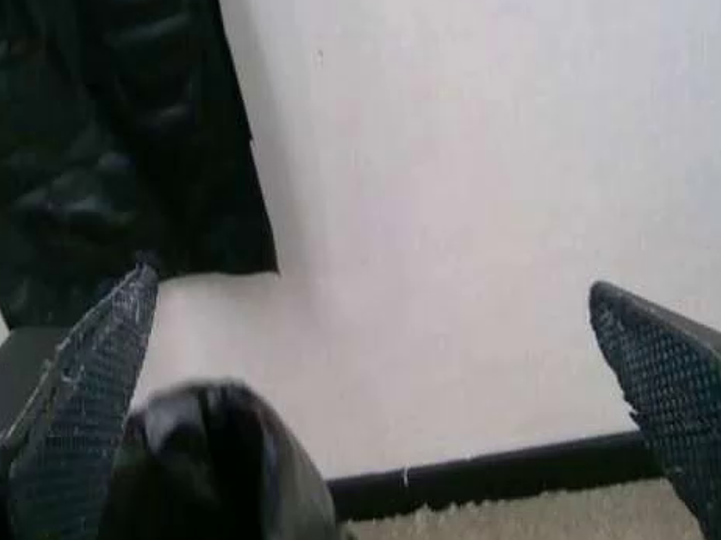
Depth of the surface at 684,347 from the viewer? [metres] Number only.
0.096
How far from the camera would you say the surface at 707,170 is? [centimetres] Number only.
49.6
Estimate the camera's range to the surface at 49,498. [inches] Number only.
2.7
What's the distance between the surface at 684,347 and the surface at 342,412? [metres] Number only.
0.550
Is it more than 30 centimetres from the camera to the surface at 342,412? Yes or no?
yes
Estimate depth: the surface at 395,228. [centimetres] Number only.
53.9
